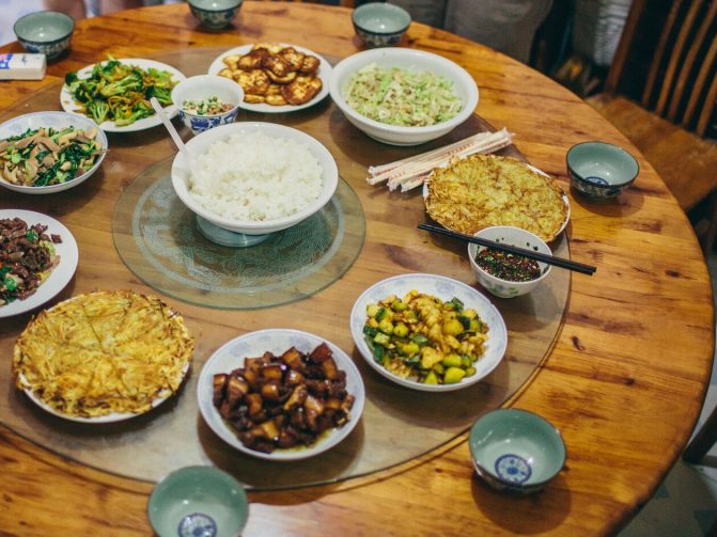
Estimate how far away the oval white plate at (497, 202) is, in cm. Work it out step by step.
Edges: (422, 188), (570, 205)
Actual size ≈ 39.4 cm
Size in pixels = sqrt((570 - 422)^2 + (205 - 188)^2) = 149 px
Focal length ≈ 820 px
Distance from the camera = focal length * actual size / size in pixels = 820 * 39.4 / 149 = 216.8 cm
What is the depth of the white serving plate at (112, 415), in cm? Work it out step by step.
Edges: (17, 387), (185, 377)
Actual size ≈ 34.3 cm
Size in pixels = sqrt((185 - 17)^2 + (387 - 377)^2) = 168 px
Distance from the camera = focal length * actual size / size in pixels = 820 * 34.3 / 168 = 167.4 cm
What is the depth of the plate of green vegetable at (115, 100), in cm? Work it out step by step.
Edges: (64, 79), (184, 79)
Actual size ≈ 37.1 cm
Size in pixels = 184 - 64 = 120 px
Distance from the camera = focal length * actual size / size in pixels = 820 * 37.1 / 120 = 253.5 cm
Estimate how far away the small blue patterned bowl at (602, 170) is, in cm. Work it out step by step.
Edges: (566, 170), (639, 170)
Actual size ≈ 20.7 cm
Size in pixels = 639 - 566 = 73 px
Distance from the camera = focal length * actual size / size in pixels = 820 * 20.7 / 73 = 232.5 cm
